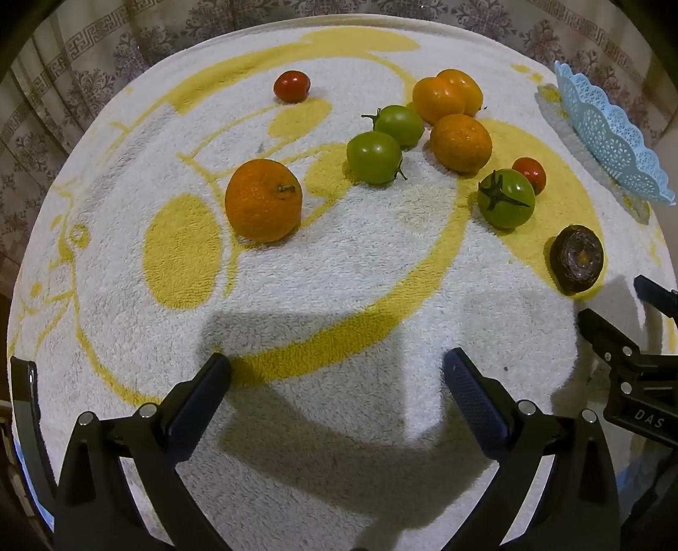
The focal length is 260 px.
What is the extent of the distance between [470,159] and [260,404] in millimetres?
159

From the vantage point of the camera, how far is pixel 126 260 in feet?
0.367

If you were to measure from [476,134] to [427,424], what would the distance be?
145mm

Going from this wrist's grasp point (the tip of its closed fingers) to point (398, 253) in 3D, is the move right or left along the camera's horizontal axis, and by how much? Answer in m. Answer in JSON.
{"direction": "right", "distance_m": 0.028}

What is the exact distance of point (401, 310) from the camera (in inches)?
4.19

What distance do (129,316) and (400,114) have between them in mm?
185

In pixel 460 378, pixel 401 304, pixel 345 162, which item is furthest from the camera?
pixel 345 162

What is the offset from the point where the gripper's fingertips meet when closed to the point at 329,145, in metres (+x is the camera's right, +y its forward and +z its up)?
(-0.004, 0.006, 0.113)

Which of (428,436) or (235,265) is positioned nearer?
(428,436)

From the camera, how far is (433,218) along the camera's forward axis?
0.397 feet

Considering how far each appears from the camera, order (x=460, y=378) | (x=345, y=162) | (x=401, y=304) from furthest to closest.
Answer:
(x=345, y=162) > (x=401, y=304) > (x=460, y=378)

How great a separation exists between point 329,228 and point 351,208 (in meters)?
0.015

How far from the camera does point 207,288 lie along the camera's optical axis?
0.361 ft

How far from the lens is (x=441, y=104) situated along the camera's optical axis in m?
0.133

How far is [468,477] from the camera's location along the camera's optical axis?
0.079 meters

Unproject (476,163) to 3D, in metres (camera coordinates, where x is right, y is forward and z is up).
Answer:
(0.078, 0.120, 0.065)

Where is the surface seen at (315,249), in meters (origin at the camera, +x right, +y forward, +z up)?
(-0.009, 0.115, 0.014)

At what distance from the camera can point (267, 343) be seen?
10.2 centimetres

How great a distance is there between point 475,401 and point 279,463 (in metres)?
0.079

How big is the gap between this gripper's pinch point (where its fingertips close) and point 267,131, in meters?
0.136

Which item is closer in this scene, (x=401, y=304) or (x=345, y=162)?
(x=401, y=304)

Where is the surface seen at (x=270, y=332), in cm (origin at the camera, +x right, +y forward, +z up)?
(-2.7, 10.4, -2.2)

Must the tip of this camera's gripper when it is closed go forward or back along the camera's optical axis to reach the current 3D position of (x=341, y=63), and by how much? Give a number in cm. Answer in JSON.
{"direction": "forward", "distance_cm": 4.4}

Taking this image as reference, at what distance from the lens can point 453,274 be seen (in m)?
0.112

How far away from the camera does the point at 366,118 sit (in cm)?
14.5

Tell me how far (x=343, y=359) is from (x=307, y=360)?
0.56 inches

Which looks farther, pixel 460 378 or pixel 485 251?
pixel 485 251
